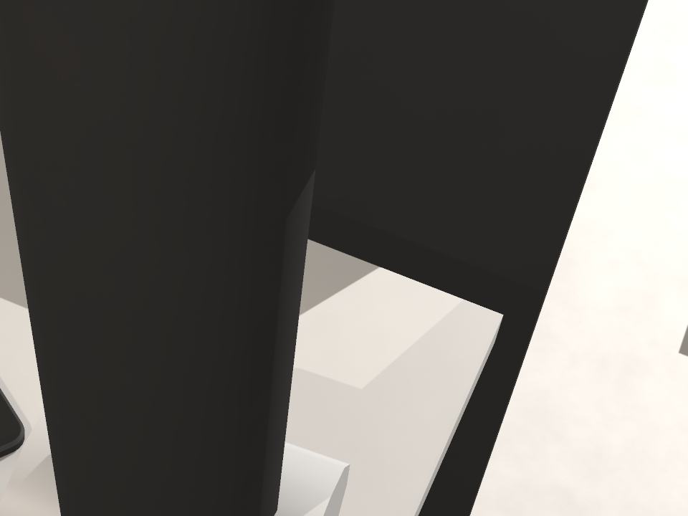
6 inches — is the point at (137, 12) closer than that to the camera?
no
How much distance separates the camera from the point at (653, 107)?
80.1 inches
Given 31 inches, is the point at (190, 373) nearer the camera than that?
yes
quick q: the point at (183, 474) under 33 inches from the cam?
yes
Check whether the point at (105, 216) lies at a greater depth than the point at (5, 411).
no
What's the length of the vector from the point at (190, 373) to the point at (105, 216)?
3.0 inches
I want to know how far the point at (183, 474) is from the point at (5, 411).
13.9 inches
